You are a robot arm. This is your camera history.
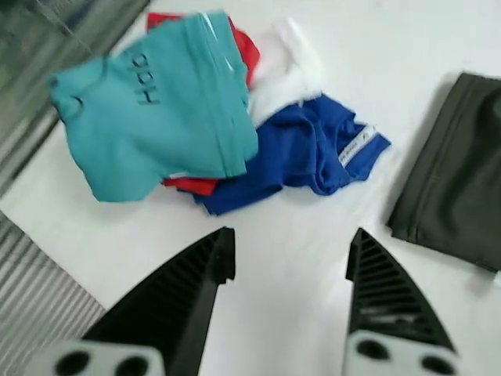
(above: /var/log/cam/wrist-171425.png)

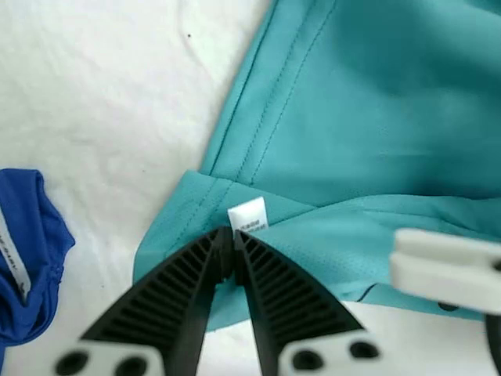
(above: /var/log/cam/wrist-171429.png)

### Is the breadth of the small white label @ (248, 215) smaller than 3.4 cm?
yes

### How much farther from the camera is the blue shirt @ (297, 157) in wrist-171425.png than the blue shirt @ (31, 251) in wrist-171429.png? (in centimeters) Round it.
15

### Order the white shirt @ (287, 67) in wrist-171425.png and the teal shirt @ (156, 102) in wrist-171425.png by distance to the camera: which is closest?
teal shirt

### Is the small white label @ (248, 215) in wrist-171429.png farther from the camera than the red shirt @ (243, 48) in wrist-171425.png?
no

